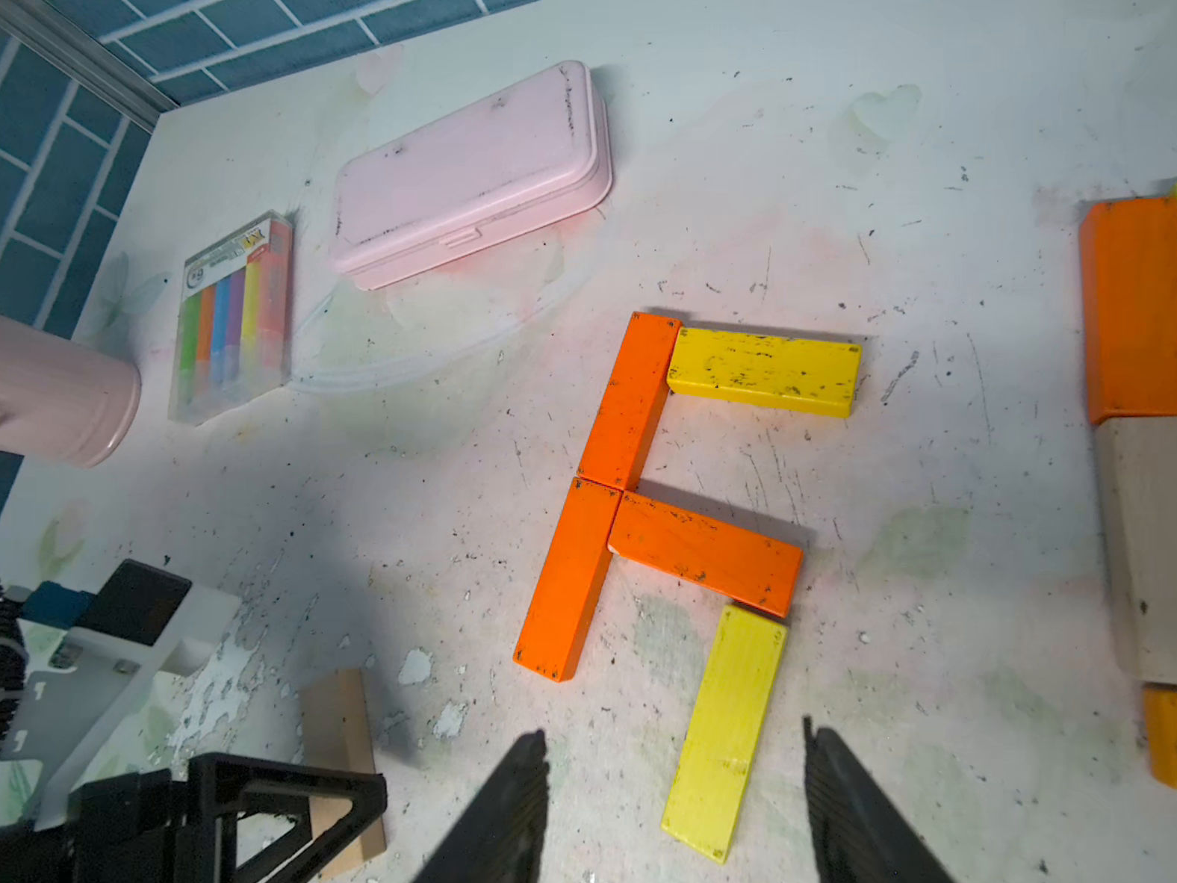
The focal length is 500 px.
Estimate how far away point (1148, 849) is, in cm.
17.1
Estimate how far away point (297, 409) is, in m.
0.368
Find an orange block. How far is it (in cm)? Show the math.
Position in the image: (718, 555)
Opposite edges: (614, 523), (795, 584)
Size in pixels = √((795 − 614)² + (584 − 523)²) = 191 px
Real size ≈ 8.9 cm
Depth = focal length × real size ÷ size in pixels = 500 × 8.9 ÷ 191 = 23.3 cm
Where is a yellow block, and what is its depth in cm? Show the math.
Position in the image: (713, 770)
Opposite edges: (689, 724), (756, 742)
Size in pixels = √((756 − 689)² + (742 − 724)²) = 69 px
Real size ≈ 2.9 cm
Depth = focal length × real size ÷ size in pixels = 500 × 2.9 ÷ 69 = 21.0 cm
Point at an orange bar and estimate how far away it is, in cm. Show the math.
Position in the image: (574, 571)
Opposite edges: (542, 571), (600, 589)
Size in pixels = √((600 − 542)² + (589 − 571)²) = 61 px
Real size ≈ 3.1 cm
Depth = focal length × real size ÷ size in pixels = 500 × 3.1 ÷ 61 = 25.4 cm
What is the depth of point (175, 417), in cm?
38.8
